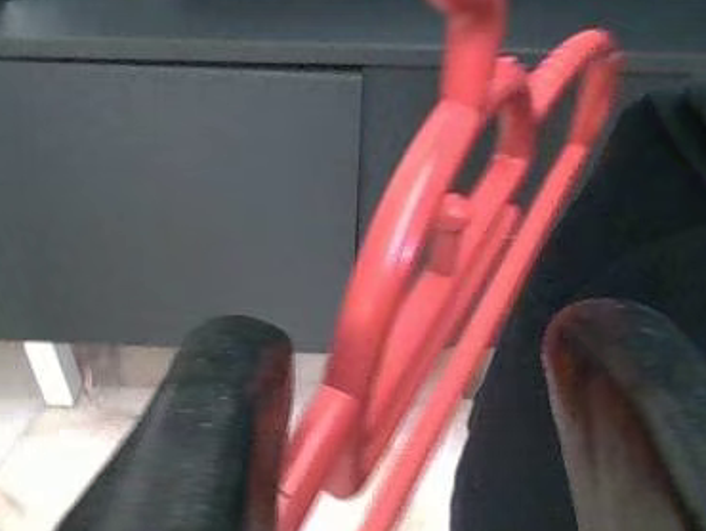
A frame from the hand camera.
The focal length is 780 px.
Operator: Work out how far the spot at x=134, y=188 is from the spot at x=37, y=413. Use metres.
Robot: Approx. 0.469 m
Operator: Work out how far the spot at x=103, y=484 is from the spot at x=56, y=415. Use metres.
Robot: Approx. 1.017 m
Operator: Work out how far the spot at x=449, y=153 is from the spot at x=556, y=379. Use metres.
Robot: Approx. 0.034 m
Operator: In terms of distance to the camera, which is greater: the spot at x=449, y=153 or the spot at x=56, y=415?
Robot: The spot at x=56, y=415
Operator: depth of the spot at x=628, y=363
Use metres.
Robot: Approx. 0.080 m
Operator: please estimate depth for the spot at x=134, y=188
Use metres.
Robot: Approx. 0.676 m
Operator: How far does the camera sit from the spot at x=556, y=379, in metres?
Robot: Approx. 0.100 m
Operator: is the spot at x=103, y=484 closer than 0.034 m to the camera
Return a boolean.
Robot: False
